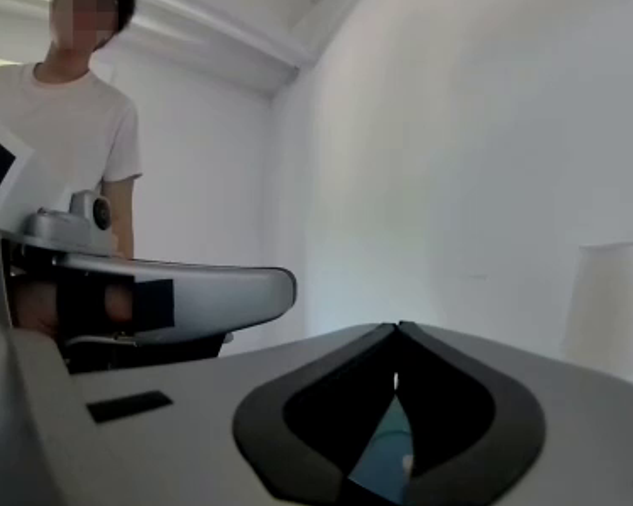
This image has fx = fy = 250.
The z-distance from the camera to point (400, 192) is 73 cm.
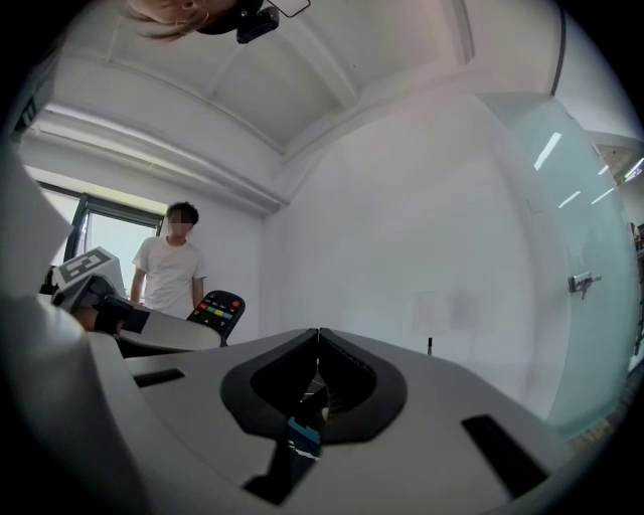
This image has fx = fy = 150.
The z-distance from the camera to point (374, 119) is 119 cm.
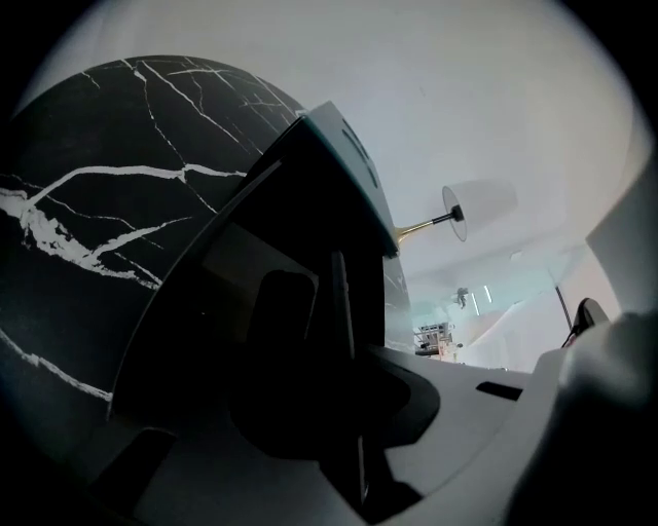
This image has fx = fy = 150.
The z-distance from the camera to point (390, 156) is 42 cm.
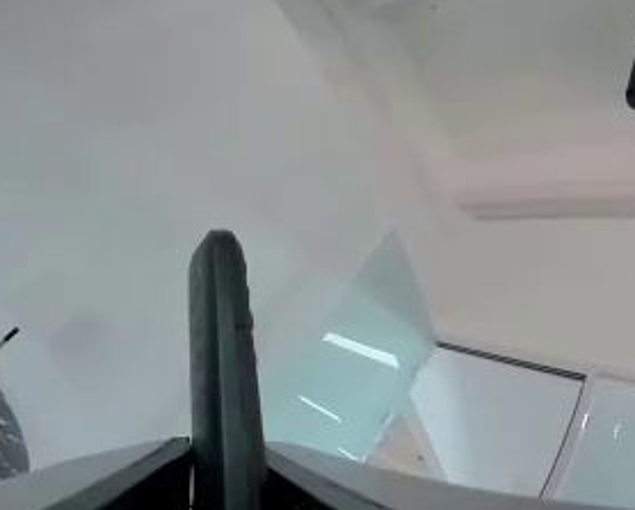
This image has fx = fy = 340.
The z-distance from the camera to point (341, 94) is 187 cm.
